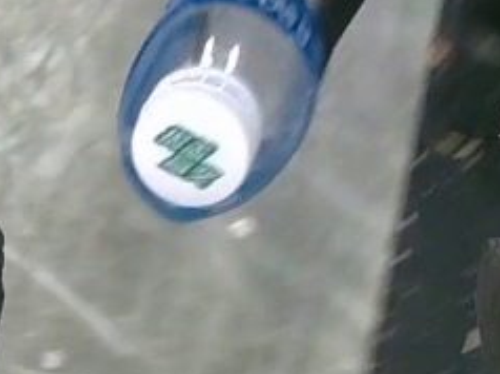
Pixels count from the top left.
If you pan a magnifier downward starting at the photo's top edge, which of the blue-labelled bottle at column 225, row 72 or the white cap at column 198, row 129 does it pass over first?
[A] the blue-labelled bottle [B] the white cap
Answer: A
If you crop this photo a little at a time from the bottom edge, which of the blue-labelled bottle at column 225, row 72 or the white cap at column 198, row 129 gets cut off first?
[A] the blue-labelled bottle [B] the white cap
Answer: B
